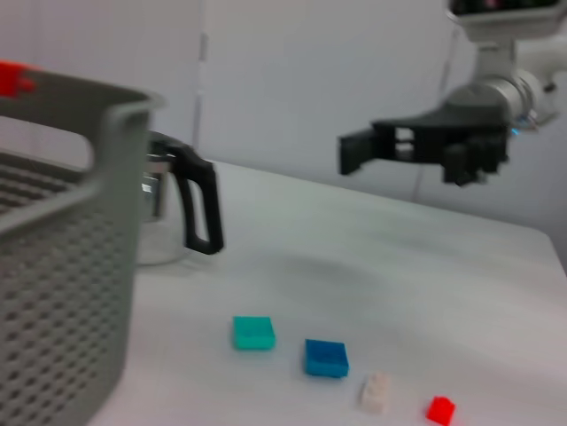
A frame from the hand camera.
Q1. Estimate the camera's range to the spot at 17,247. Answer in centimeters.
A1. 22.8 centimeters

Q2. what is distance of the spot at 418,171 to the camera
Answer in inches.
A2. 34.4 inches

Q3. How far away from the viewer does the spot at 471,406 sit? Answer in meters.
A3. 0.399 meters

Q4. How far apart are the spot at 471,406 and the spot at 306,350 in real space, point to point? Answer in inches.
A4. 5.0 inches

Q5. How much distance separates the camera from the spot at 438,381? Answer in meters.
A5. 0.423 meters

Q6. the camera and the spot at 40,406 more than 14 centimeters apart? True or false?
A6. true

